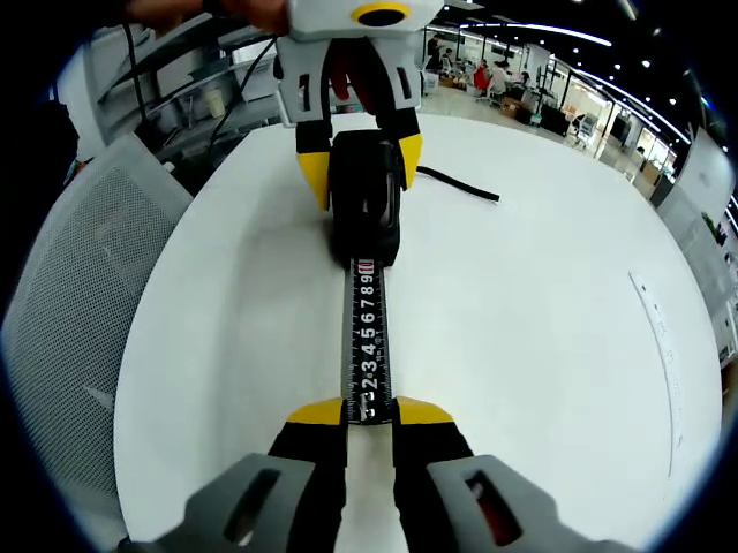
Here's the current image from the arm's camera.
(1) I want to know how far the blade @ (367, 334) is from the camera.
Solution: Approx. 13.8 cm.
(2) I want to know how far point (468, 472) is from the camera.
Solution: Approx. 4.9 cm.
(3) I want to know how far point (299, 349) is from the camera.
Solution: Approx. 14.6 cm.
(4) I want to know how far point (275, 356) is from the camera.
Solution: Approx. 14.3 cm.
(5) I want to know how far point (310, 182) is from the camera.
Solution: Approx. 15.5 cm.
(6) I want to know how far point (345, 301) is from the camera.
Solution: Approx. 15.5 cm.
